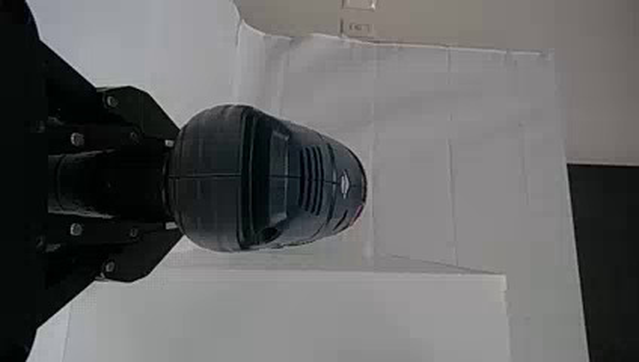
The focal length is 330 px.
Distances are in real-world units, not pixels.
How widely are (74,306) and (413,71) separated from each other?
3.294 ft

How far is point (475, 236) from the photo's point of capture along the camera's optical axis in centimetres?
92.7

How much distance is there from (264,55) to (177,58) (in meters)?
0.502

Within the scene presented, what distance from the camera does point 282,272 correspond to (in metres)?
0.305

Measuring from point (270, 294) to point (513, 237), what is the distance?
87.9 centimetres

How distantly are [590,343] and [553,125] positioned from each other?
638 millimetres

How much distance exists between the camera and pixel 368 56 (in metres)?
1.016

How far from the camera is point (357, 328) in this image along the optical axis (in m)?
0.299

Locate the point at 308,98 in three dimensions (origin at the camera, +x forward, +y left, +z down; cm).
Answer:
(97.0, 3.1, -25.2)

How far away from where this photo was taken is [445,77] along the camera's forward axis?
102.0 centimetres

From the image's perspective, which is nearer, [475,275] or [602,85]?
[475,275]

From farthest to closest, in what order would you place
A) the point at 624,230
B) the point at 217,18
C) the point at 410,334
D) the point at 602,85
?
the point at 602,85, the point at 624,230, the point at 217,18, the point at 410,334

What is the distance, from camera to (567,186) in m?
0.982

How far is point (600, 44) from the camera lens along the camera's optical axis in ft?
3.695

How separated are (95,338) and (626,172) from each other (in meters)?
1.374

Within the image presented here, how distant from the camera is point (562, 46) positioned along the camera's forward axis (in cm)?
110.7

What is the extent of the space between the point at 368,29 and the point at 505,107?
50.4cm

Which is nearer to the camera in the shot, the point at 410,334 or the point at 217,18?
the point at 410,334

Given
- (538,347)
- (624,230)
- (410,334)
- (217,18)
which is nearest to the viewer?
(410,334)

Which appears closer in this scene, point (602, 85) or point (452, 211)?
point (452, 211)

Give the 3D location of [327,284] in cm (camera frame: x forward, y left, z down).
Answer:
(30.5, -0.9, 9.5)

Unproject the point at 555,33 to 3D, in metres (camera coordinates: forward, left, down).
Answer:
(1.114, -0.819, -0.516)

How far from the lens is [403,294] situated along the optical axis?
12.05 inches
